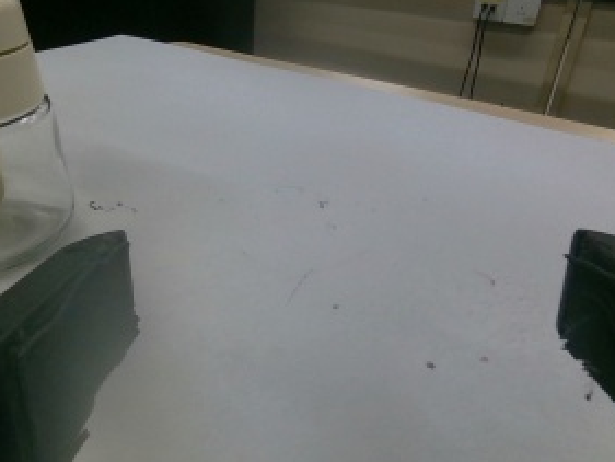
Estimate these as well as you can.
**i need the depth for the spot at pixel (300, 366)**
0.180 meters

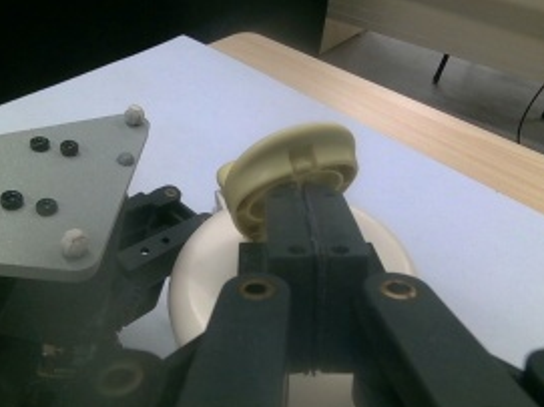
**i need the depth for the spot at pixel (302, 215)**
0.090 meters

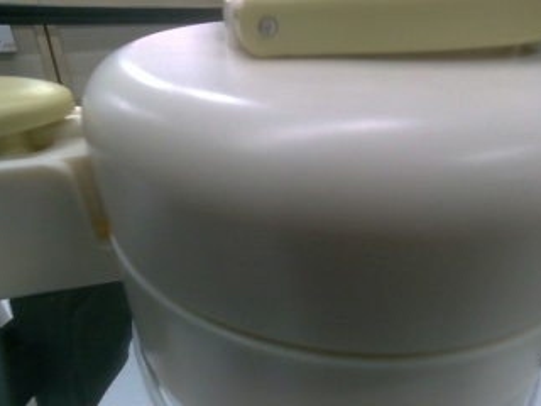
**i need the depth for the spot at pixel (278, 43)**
0.058 meters

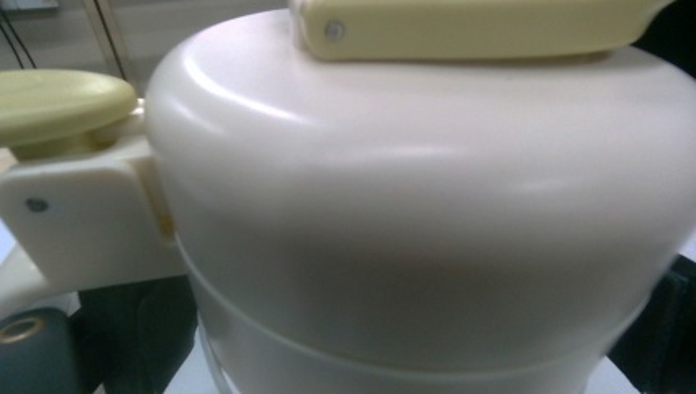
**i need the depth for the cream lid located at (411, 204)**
0.044 meters

